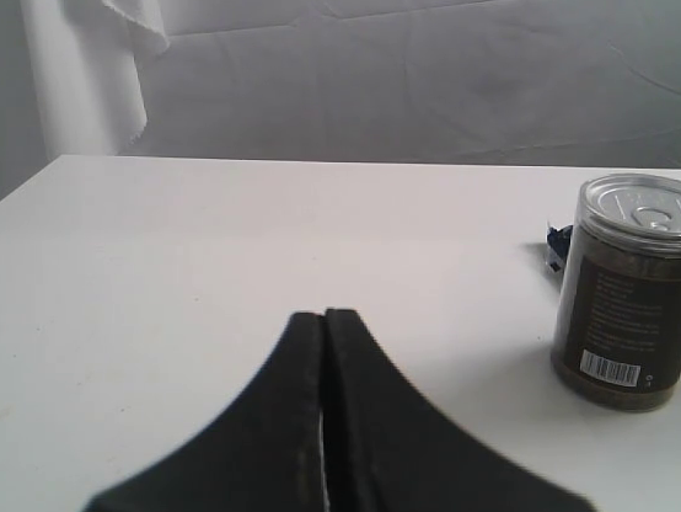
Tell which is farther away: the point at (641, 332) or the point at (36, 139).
point at (36, 139)
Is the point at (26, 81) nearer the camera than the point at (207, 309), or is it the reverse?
point at (207, 309)
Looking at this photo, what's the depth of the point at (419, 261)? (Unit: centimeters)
50.0
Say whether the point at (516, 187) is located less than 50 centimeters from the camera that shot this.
no
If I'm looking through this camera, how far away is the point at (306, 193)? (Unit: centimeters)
61.2
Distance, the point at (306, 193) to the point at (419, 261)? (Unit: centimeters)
16.4
